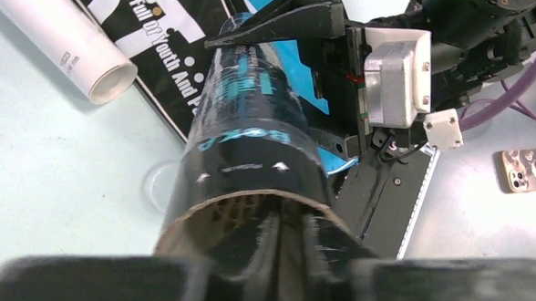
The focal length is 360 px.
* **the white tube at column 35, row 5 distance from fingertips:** 0.418 metres.
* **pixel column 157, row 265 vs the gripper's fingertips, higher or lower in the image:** Lower.
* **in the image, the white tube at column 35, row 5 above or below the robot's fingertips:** Above.
